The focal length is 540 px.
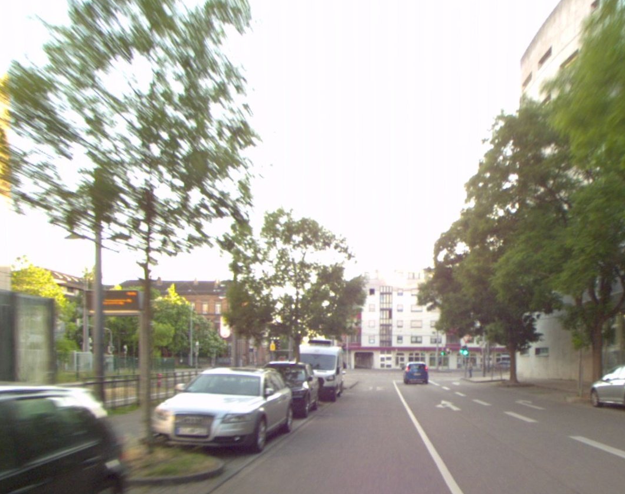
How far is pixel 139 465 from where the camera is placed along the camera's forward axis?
7271 mm

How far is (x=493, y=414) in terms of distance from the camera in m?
15.8

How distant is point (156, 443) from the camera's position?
856cm

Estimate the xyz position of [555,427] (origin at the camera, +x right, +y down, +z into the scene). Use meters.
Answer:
(6.13, 4.41, 12.27)

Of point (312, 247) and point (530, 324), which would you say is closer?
point (312, 247)

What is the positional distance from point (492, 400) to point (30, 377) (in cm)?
1711

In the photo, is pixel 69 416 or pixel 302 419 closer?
pixel 69 416

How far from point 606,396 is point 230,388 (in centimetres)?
1190

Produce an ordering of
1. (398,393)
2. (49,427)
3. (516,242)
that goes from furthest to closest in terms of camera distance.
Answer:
(398,393)
(516,242)
(49,427)

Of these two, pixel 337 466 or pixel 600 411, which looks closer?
pixel 337 466

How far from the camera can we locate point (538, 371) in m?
35.3

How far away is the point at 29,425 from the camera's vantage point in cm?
397

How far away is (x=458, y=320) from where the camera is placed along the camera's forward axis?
96.7ft

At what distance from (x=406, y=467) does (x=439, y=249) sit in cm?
2454

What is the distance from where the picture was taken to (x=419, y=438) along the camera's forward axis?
36.1ft

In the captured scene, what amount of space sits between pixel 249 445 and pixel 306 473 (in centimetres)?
127

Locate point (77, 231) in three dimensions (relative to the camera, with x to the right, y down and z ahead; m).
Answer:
(-2.87, -0.11, 7.37)

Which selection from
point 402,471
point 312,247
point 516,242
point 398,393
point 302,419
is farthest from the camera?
point 398,393

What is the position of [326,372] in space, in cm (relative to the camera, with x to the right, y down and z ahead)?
(66, 520, 2210)

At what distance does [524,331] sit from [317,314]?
17908 millimetres

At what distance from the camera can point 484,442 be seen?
10143 millimetres

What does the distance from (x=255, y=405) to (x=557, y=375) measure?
29266 millimetres

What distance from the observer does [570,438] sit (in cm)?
1030
